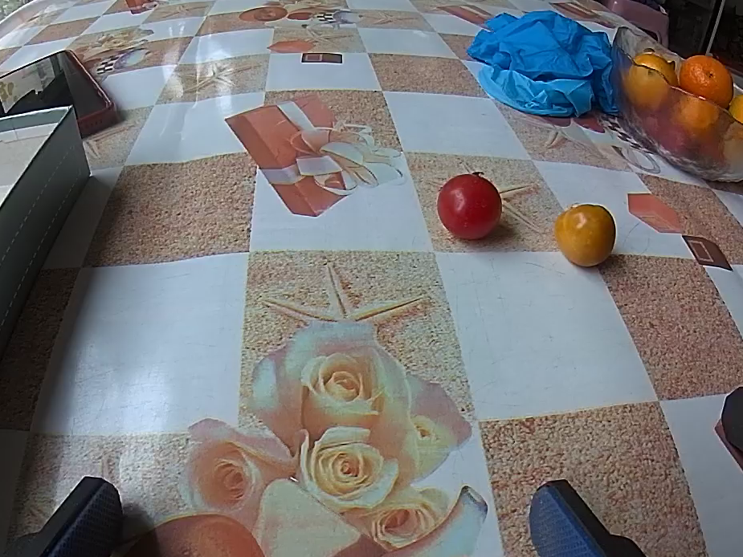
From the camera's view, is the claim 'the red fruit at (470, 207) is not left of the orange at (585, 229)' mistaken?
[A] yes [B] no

A

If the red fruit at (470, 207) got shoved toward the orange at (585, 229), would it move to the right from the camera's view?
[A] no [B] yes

B

